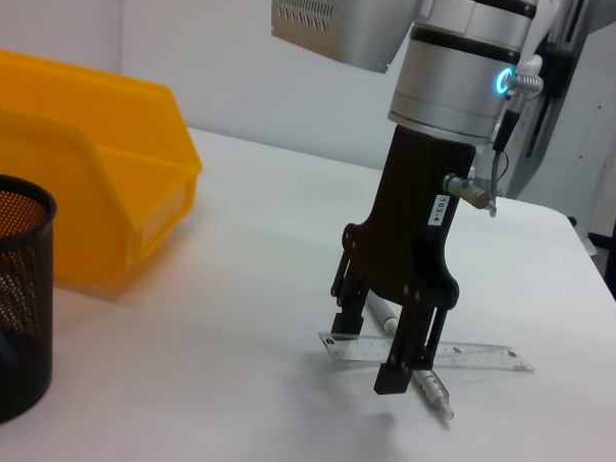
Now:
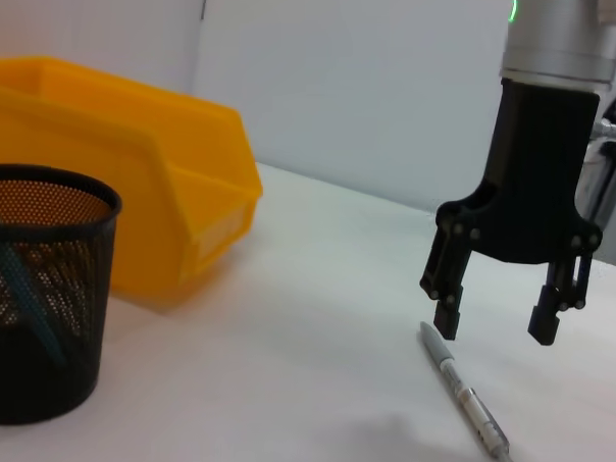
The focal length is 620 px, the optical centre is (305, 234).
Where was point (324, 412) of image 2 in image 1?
[276, 383]
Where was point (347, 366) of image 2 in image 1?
[296, 335]
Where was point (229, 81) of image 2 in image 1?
[160, 46]
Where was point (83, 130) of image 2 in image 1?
[9, 125]
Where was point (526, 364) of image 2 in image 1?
[464, 314]
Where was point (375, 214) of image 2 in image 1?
[318, 175]
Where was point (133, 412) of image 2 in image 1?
[90, 404]
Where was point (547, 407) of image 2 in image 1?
[483, 354]
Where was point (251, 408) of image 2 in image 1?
[206, 387]
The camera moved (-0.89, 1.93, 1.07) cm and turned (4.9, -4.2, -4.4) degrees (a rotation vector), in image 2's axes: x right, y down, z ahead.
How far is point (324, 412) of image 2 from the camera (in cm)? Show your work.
Same point in image 1: (276, 383)
Lens distortion: small
With the camera's turn undone = (276, 383) rotated by (-4.9, 4.2, 4.4) degrees = (308, 439)
Parallax in y = 439 − 412 = 27 px
Pixels from centre = 439 − 234 = 205 px
Depth = (focal length × move down − pixels from centre × move ahead) ÷ parallax = (620 × 1.93 − 205 × 1.07) ÷ 27 = (1196.6 − 219.35) ÷ 27 = 977.25 ÷ 27 = 36.2 cm
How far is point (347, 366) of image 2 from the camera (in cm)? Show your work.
Same point in image 1: (296, 335)
Lens distortion: small
With the camera's turn undone = (296, 335) rotated by (-4.9, 4.2, 4.4) degrees = (332, 391)
Parallax in y = 391 − 366 = 25 px
Pixels from centre = 391 − 234 = 157 px
Depth = (focal length × move down − pixels from centre × move ahead) ÷ parallax = (620 × 1.93 − 157 × 1.07) ÷ 25 = (1196.6 − 167.99) ÷ 25 = 1028.61 ÷ 25 = 41.1 cm
